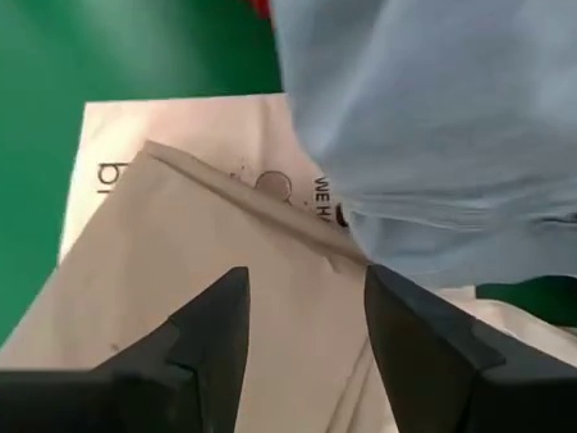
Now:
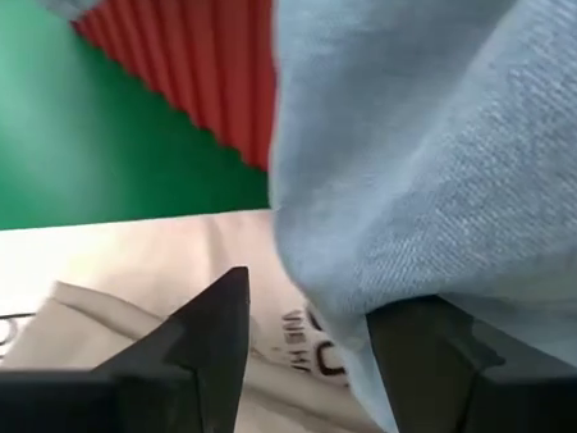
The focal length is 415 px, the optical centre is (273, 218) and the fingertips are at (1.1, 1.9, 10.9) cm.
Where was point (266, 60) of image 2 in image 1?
out of view
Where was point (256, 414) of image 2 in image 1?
[279, 238]
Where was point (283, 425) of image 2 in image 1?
[297, 248]
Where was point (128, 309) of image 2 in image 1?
[198, 162]
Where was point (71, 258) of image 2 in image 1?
[159, 123]
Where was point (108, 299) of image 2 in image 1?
[184, 155]
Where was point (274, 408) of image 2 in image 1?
[293, 235]
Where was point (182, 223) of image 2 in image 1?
[242, 101]
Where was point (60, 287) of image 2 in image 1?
[150, 144]
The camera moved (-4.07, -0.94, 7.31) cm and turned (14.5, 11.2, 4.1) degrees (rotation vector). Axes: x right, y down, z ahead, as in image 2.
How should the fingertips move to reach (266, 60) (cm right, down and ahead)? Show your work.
In image 1: out of view, so can't triangulate
Estimated depth ~ 25.2 cm
Right of the camera = (x - centre x) * depth / focal length = (266 - 273) * 25.2 / 415 = -0.4 cm
Down from the camera = (y - centre y) * depth / focal length = (60 - 218) * 25.2 / 415 = -9.6 cm
From the fingertips = (right, down, depth) - fingertips = (-0.4, -9.6, 25.2) - (1.1, 1.9, 10.9) = (-1.5, -11.5, 14.3) cm
Is that point where the fingertips would close? no
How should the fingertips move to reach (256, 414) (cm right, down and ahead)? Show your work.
In image 1: (279, 238)
Lens distortion: small
Corrected for the turn = (279, 238) rotated by (-14.5, -11.2, -4.1) degrees = (201, 351)
Shift in y = 351 - 414 = -63 px
Pixels from centre = 351 - 218 = 133 px
Depth = (focal length * move down - pixels from centre * move ahead) / shift = (415 * (-0.94) - 133 * 7.31) / (-63) = (-390.1 - 972.23) / (-63) = -1362.33 / (-63) = 21.6 cm
Right of the camera = (x - centre x) * depth / focal length = (256 - 273) * 21.6 / 415 = -0.9 cm
Down from the camera = (y - centre y) * depth / focal length = (414 - 218) * 21.6 / 415 = 10.2 cm
From the fingertips = (right, down, depth) - fingertips = (-0.9, 10.2, 21.6) - (1.1, 1.9, 10.9) = (-2.0, 8.3, 10.7) cm
Is that point where the fingertips would close? no
